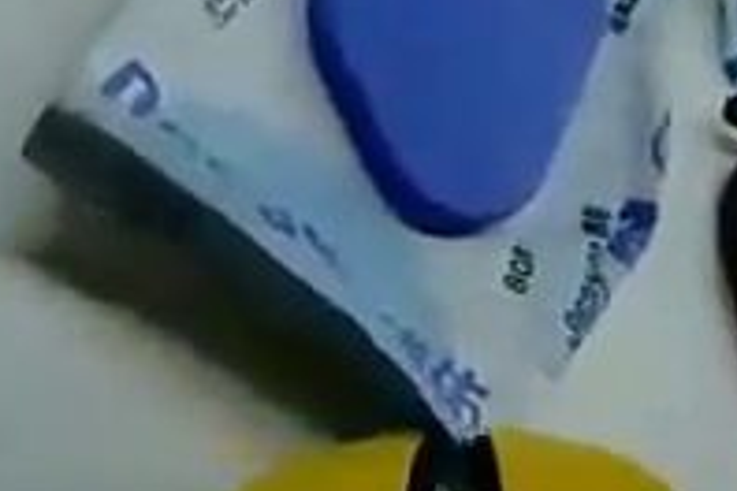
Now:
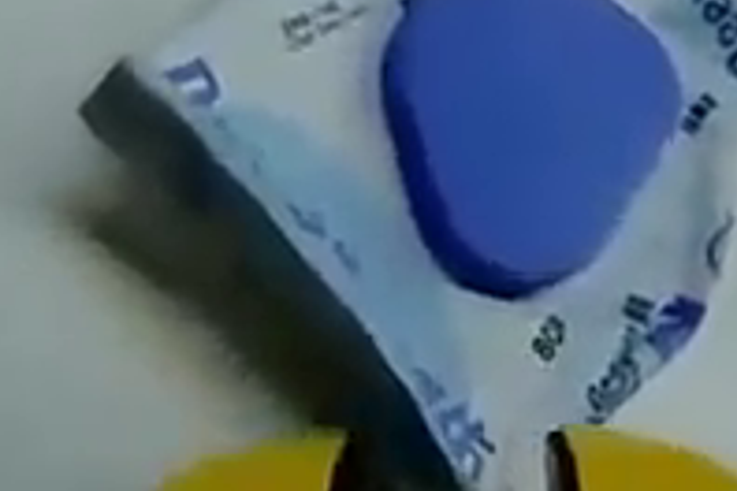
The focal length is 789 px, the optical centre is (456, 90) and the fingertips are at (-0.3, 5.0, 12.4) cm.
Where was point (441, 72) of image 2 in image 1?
[368, 17]
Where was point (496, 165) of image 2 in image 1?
[438, 103]
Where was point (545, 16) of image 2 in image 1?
out of view
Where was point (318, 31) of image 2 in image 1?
[239, 3]
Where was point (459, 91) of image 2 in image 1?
[389, 34]
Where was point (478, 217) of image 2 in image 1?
[427, 159]
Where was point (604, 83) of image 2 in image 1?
[529, 0]
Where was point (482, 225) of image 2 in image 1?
[431, 167]
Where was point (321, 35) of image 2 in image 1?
[243, 5]
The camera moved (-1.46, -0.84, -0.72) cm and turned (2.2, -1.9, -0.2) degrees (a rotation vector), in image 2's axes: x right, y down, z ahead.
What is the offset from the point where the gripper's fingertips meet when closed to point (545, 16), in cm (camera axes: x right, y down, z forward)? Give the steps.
Match in image 1: out of view, so can't triangulate
Depth by eye ≈ 21.1 cm
Right of the camera = (x - centre x) · depth / focal length = (545 - 456) · 21.1 / 789 = 2.4 cm
Down from the camera = (y - centre y) · depth / focal length = (16 - 90) · 21.1 / 789 = -2.0 cm
From the fingertips = (right, down, depth) - fingertips = (2.4, -2.0, 21.1) - (-0.3, 5.0, 12.4) = (2.7, -7.0, 8.7) cm
Between the fingers? no
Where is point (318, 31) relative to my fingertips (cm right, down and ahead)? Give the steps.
Match in image 1: (239, 3)
Lens distortion: too large to triangulate
Depth by eye ≈ 17.2 cm
Right of the camera = (x - centre x) · depth / focal length = (318 - 456) · 17.2 / 789 = -3.0 cm
Down from the camera = (y - centre y) · depth / focal length = (31 - 90) · 17.2 / 789 = -1.3 cm
From the fingertips = (right, down, depth) - fingertips = (-3.0, -1.3, 17.2) - (-0.3, 5.0, 12.4) = (-2.7, -6.3, 4.8) cm
Between the fingers? no
